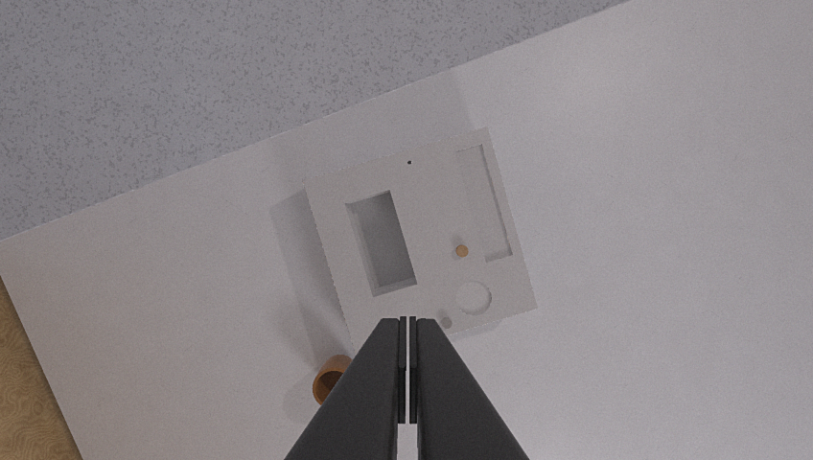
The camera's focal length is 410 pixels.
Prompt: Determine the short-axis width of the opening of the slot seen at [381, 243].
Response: 5.2 cm

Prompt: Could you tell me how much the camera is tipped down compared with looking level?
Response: 87°

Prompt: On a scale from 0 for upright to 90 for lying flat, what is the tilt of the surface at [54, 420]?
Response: 0°

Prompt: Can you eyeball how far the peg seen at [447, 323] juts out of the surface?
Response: 0.6 cm

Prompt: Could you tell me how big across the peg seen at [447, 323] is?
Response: 1.1 cm

